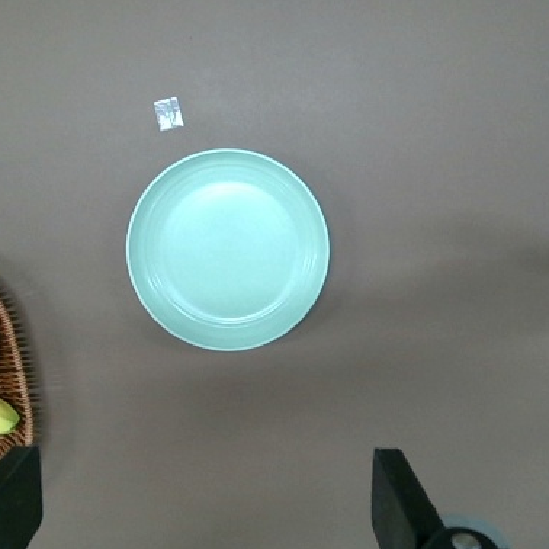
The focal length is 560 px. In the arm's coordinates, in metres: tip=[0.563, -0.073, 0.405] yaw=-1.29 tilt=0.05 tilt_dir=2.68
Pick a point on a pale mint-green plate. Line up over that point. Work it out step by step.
Pale mint-green plate: pixel (227, 249)
Where the gripper would land: (249, 257)
Offset right in the picture ≈ -0.023 m
Offset up in the picture ≈ 0.009 m
Picture right, in the arm's axes = (cos(yaw), sin(yaw)) = (cos(-1.29), sin(-1.29)) = (0.277, -0.961)
Picture up, in the arm's axes = (-sin(yaw), cos(yaw)) = (0.961, 0.277)
Move = offset right × picture right + offset up × picture up = -0.023 × (0.277, -0.961) + 0.009 × (0.961, 0.277) = (0.002, 0.025) m
Goal = tip + move = (0.563, -0.073) + (0.002, 0.025) = (0.565, -0.048) m
Distance to move = √(0.002² + 0.025²) = 0.025 m
Already lined up (within 0.02 m)? 0.025 ≥ 0.02, so no
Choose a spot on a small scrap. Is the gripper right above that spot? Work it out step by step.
Small scrap: pixel (166, 114)
Where the gripper would land: (249, 257)
Offset right in the picture ≈ -0.080 m
Offset up in the picture ≈ 0.144 m
Picture right, in the arm's axes = (cos(yaw), sin(yaw)) = (cos(-1.29), sin(-1.29)) = (0.277, -0.961)
Picture up, in the arm's axes = (-sin(yaw), cos(yaw)) = (0.961, 0.277)
Move = offset right × picture right + offset up × picture up = -0.080 × (0.277, -0.961) + 0.144 × (0.961, 0.277) = (0.116, 0.117) m
Goal = tip + move = (0.563, -0.073) + (0.116, 0.117) = (0.679, 0.044) m
Distance to move = √(0.116² + 0.117²) = 0.165 m
Lined up (within 0.02 m)? 0.165 ≥ 0.02, so no
